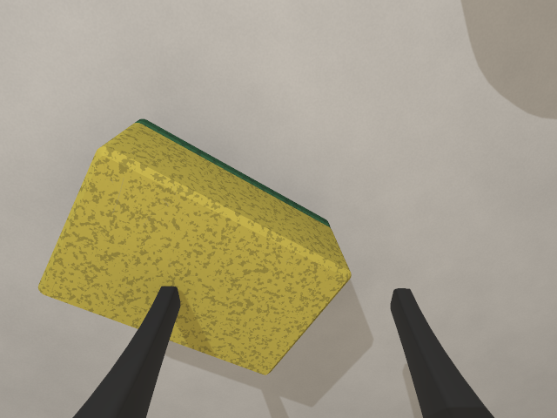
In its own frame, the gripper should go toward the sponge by 3 centimetres left and 2 centimetres up.
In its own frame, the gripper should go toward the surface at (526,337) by 14 centimetres right and 8 centimetres down.
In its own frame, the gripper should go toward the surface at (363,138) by 3 centimetres right and 4 centimetres up.
